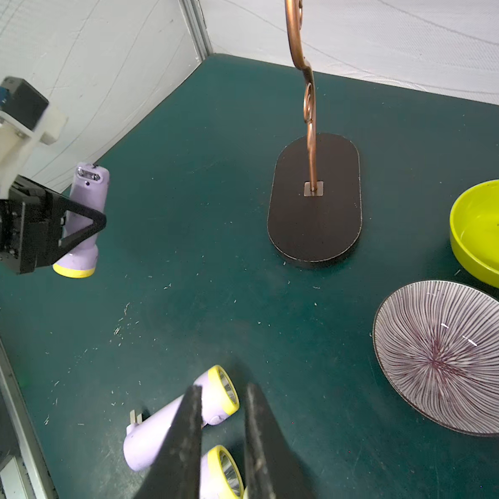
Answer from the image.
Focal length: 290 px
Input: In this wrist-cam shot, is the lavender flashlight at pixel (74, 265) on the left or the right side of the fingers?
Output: Left
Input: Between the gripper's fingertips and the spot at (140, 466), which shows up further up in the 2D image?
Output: The gripper's fingertips
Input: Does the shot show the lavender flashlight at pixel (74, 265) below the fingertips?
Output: No
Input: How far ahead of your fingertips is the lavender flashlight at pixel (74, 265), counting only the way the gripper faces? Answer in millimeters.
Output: 193 mm
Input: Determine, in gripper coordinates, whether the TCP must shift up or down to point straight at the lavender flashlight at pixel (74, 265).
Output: Down
